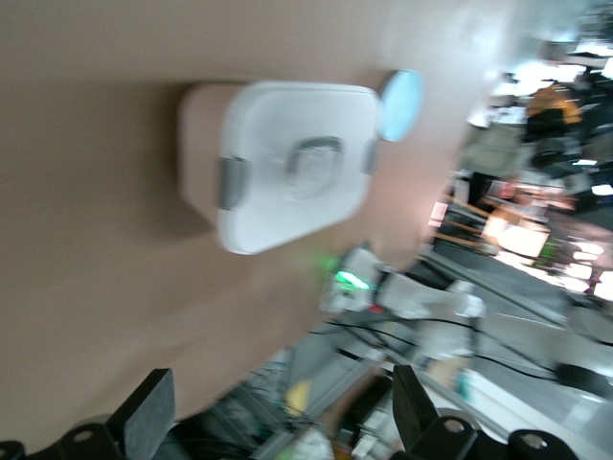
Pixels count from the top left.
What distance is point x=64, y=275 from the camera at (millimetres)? Roughly 507 mm from the viewpoint.
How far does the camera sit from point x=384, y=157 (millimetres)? 1065 mm or so.
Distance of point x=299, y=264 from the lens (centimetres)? Its depth is about 95.5 cm.
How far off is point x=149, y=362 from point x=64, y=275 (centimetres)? I'd say 26.9 cm.
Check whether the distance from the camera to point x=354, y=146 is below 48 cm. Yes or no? No
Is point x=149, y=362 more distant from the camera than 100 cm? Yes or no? No
